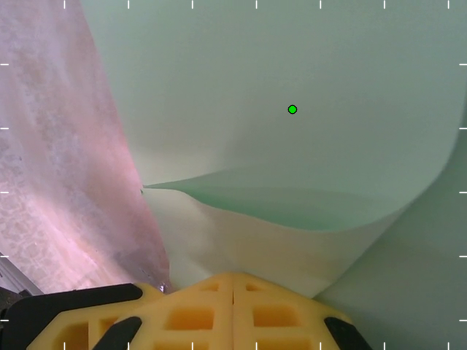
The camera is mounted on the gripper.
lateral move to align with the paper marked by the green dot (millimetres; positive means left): -11
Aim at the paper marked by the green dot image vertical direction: up
